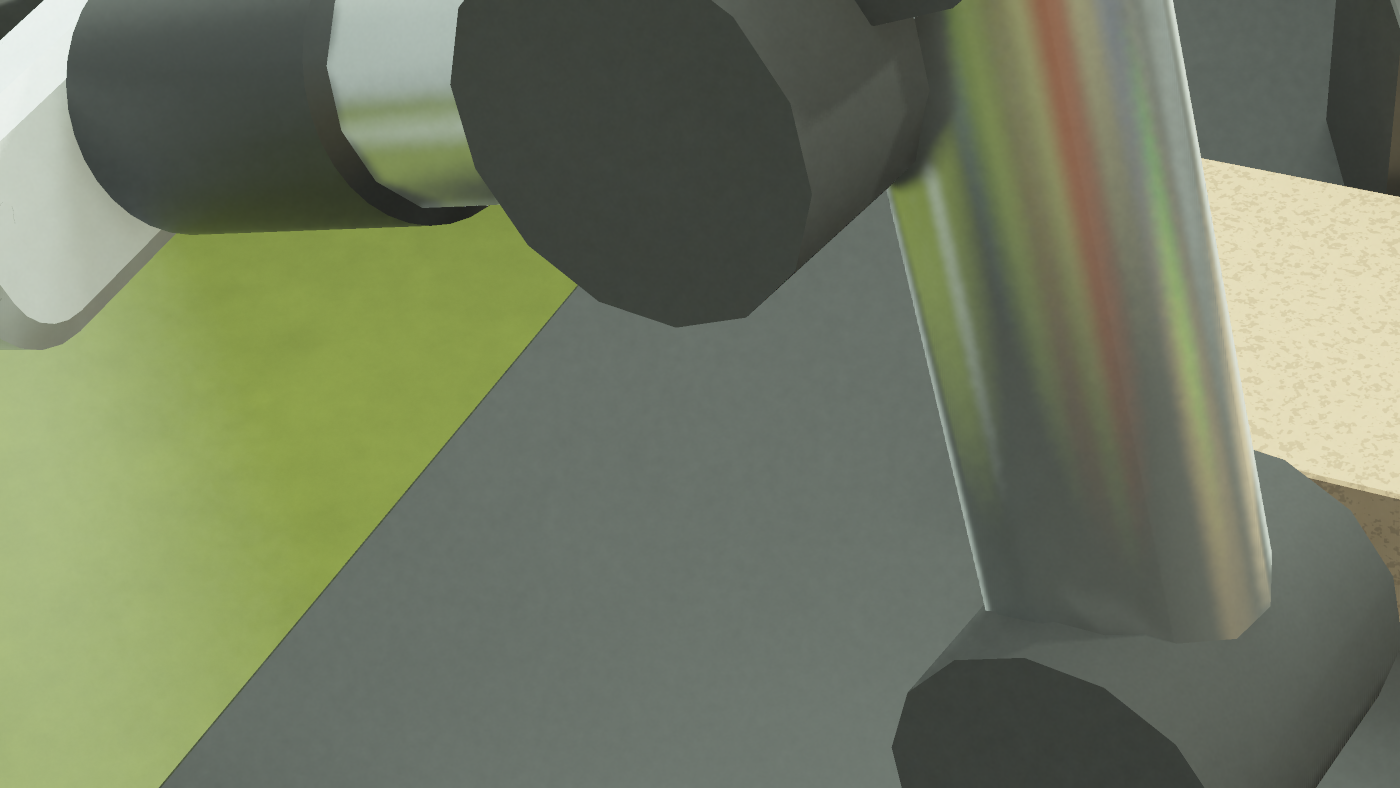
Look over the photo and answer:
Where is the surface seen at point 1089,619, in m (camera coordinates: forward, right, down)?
(0.449, 0.060, 0.035)

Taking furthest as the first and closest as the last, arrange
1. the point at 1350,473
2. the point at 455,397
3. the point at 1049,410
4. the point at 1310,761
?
the point at 455,397 → the point at 1350,473 → the point at 1310,761 → the point at 1049,410

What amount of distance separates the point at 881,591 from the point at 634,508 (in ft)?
0.23

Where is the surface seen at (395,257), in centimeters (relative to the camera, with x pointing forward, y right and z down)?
(208.6, -21.9, -9.8)

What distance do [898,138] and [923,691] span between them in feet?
0.33

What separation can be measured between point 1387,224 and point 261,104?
362mm

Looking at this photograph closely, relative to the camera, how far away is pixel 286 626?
1754 millimetres

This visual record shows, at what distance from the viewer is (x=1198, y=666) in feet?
1.47

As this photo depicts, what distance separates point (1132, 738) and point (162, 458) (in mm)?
1518

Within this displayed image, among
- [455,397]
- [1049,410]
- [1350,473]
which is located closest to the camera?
[1049,410]

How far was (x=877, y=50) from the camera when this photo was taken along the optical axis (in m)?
0.40

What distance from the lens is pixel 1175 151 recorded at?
1.385 feet

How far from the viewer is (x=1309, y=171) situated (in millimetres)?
827

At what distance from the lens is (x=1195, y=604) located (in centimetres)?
44.9

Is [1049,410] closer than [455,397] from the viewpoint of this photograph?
Yes

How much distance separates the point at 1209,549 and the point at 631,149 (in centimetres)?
11.3

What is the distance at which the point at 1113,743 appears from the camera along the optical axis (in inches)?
17.52

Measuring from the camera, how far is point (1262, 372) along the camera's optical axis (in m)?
0.69

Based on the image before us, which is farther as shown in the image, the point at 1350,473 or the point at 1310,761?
the point at 1350,473

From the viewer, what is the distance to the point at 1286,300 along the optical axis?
0.71 m

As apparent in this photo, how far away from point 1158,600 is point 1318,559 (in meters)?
0.04

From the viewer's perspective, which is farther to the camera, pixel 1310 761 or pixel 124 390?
pixel 124 390

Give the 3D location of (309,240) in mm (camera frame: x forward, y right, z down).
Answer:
(2111, -284, -112)
